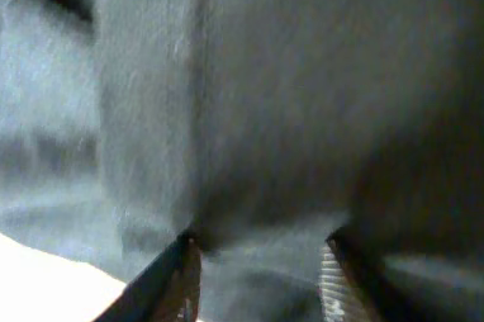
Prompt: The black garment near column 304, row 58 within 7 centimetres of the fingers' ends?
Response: yes

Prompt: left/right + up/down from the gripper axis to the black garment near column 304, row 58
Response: right 1.0 centimetres, up 4.4 centimetres

